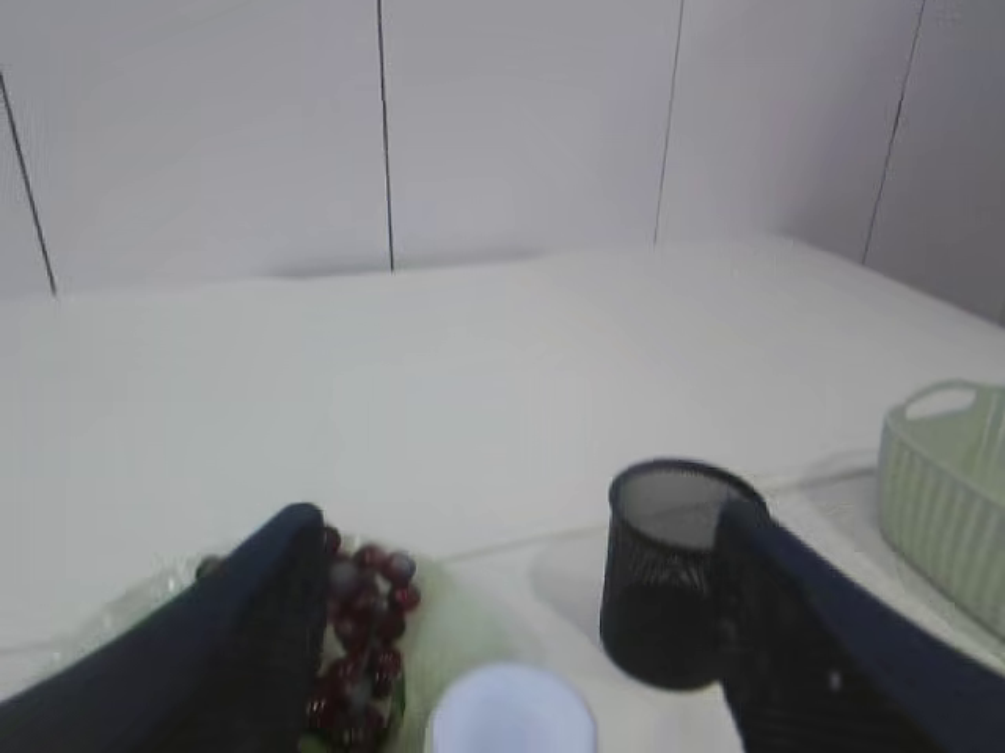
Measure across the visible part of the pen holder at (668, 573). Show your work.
Real span ≈ 12.4 cm
Edges: (637, 679), (700, 462)
Span in pixels = √((700 − 637)² + (679 − 462)²) = 226 px
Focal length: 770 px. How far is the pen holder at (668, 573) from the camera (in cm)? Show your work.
Distance from the camera = focal length × real span ÷ span in pixels = 770 × 12.4 ÷ 226 = 42.2 cm
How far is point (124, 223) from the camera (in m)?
0.868
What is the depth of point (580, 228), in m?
1.030
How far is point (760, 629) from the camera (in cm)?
9.8
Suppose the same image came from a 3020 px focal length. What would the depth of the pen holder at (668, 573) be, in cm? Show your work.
Distance from the camera = focal length × real span ÷ span in pixels = 3020 × 12.4 ÷ 226 = 165.7 cm
